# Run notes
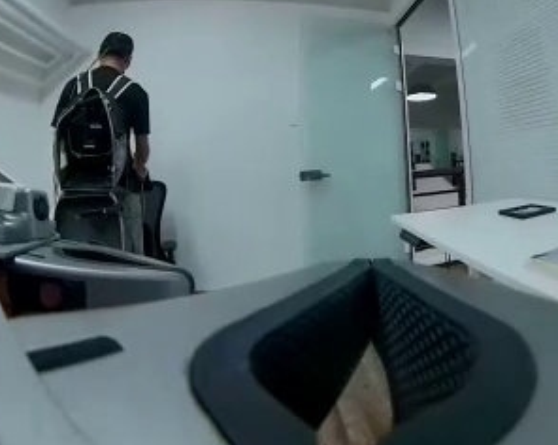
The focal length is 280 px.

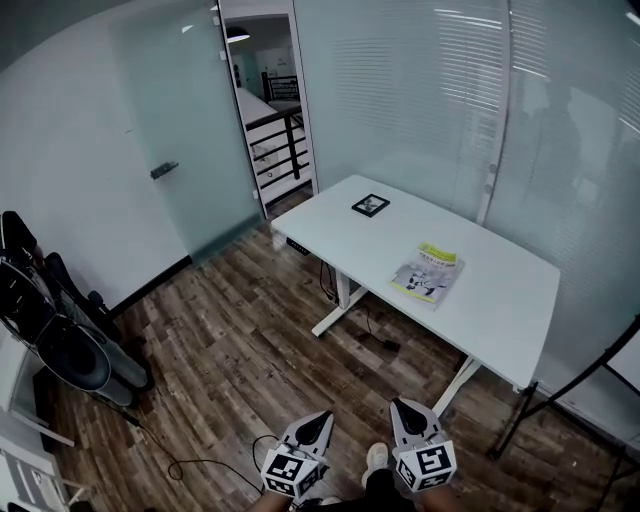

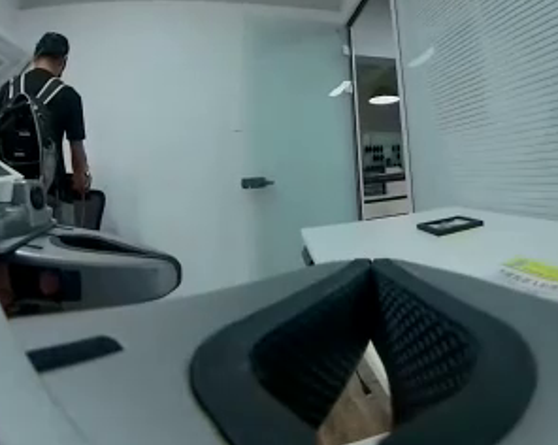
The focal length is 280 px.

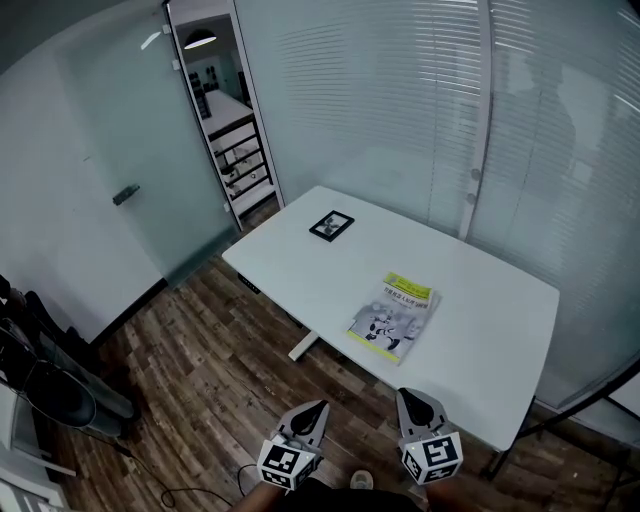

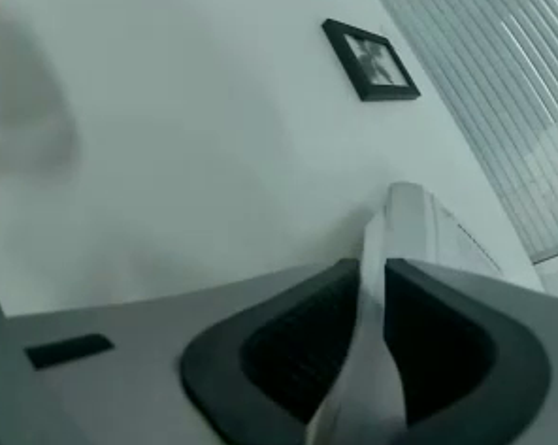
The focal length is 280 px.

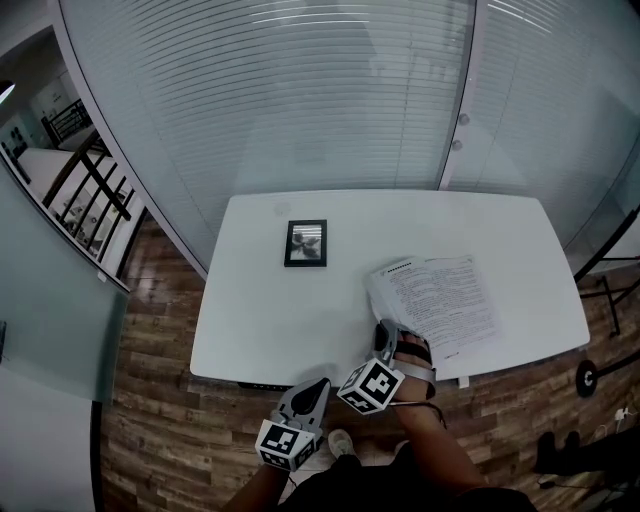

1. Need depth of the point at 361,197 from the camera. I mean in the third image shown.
roughly 2.09 m
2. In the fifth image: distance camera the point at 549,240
roughly 0.40 m
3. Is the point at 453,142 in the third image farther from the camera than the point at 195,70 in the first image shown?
no
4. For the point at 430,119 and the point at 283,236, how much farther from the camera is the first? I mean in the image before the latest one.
roughly 0.18 m
